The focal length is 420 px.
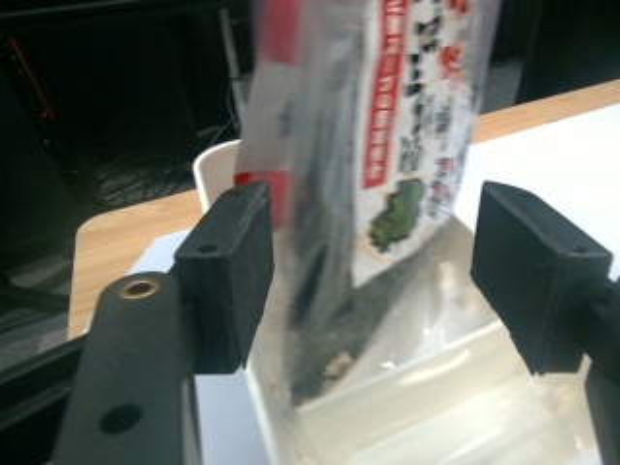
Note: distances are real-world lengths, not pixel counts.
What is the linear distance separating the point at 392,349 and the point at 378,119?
145 mm

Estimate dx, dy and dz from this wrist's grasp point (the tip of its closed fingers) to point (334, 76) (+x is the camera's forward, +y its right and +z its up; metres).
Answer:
(0.024, -0.007, 0.044)

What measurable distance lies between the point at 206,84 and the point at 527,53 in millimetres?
1306

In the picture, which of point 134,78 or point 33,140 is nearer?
point 33,140

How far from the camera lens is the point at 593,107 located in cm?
52.1

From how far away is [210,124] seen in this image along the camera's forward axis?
204.8 centimetres

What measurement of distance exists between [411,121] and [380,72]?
2.5 cm

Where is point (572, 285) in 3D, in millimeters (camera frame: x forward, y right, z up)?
(73, 49, -10)

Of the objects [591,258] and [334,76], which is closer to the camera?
[591,258]

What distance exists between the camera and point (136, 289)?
0.257ft

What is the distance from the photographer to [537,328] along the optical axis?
0.261 feet

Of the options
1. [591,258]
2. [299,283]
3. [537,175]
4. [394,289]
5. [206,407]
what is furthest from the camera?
[537,175]

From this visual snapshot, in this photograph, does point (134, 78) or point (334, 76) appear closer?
point (334, 76)

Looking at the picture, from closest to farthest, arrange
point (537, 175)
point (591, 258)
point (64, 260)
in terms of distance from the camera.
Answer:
point (591, 258) < point (537, 175) < point (64, 260)

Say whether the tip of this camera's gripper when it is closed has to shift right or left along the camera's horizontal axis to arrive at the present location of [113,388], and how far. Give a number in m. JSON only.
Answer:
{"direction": "left", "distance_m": 0.040}

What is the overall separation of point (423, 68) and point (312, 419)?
14.7cm

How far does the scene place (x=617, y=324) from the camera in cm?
6.5

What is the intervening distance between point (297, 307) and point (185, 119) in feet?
5.23

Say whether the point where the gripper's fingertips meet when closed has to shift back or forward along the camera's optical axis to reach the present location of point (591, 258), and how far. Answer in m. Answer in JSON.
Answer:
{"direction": "back", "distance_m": 0.036}

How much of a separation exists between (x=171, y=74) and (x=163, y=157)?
1.228ft

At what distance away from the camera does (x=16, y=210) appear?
1.35 m

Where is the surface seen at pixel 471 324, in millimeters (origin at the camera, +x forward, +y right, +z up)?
(244, 97, -55)

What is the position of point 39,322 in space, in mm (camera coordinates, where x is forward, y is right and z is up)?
(1242, -751, -252)

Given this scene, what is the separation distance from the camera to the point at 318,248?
15.2cm

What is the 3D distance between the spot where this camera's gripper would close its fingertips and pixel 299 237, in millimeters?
48

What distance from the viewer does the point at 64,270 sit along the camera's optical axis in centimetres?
143.1

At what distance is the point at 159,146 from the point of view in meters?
1.74
